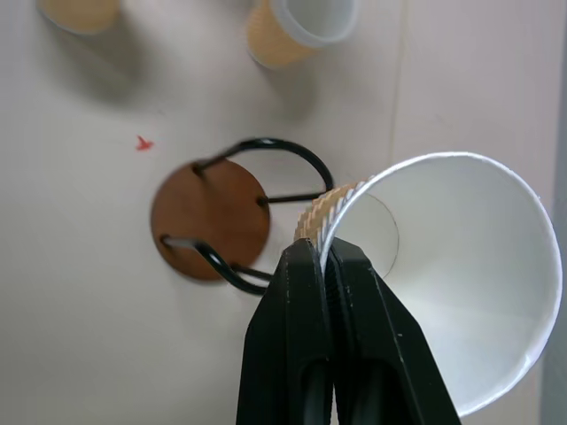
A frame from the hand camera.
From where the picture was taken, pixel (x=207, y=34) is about 0.31 m away.
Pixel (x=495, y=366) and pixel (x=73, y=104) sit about 0.29 m from each other.
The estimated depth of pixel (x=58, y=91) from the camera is 0.25 m.
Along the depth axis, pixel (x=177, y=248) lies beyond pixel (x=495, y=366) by 0.19 m.
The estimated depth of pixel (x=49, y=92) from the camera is 0.25 m.
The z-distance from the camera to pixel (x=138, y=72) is 0.28 m.
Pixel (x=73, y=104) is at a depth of 0.26 m.
